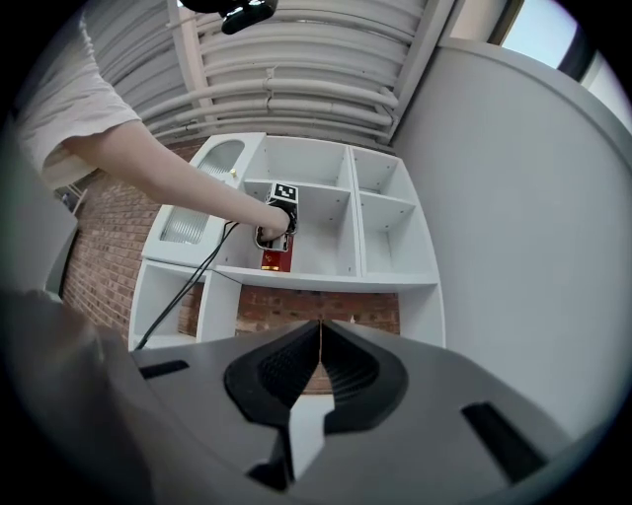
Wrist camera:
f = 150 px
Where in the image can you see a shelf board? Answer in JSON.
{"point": [325, 280]}
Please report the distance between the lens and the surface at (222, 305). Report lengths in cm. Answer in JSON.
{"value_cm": 39.6}
